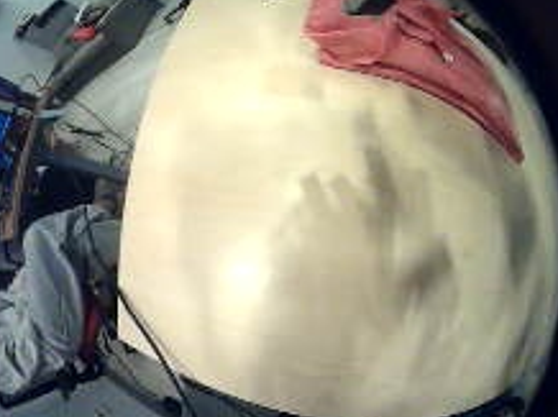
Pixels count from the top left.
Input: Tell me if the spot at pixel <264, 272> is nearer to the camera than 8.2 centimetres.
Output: no
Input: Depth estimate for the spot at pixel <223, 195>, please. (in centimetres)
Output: 18.7 centimetres
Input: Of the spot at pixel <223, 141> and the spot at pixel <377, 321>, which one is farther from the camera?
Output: the spot at pixel <223, 141>
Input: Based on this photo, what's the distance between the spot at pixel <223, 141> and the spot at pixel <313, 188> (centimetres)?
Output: 10.4 centimetres
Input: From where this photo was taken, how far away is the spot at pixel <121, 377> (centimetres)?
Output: 84.3 centimetres
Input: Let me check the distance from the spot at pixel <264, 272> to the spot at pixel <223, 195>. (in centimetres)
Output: 8.5 centimetres
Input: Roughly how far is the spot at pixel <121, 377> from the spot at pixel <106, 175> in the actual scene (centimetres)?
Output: 171.4 centimetres
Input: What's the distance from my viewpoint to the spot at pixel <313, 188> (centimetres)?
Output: 17.6 centimetres
